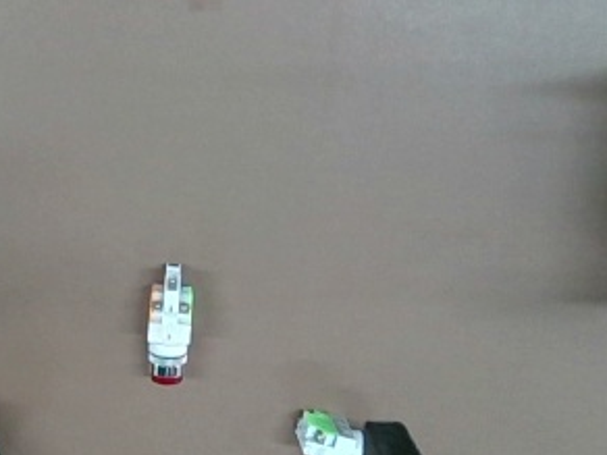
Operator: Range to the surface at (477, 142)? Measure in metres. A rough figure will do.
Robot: Approximately 0.61 metres.
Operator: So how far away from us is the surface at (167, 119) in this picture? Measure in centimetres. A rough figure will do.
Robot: Roughly 57 centimetres.
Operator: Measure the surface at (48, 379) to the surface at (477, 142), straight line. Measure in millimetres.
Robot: 361 millimetres
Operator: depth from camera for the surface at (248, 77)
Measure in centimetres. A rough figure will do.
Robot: It's about 57 centimetres away.
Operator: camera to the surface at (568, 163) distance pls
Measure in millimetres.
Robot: Roughly 621 millimetres from the viewpoint.
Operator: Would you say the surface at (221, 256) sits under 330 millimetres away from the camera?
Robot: no
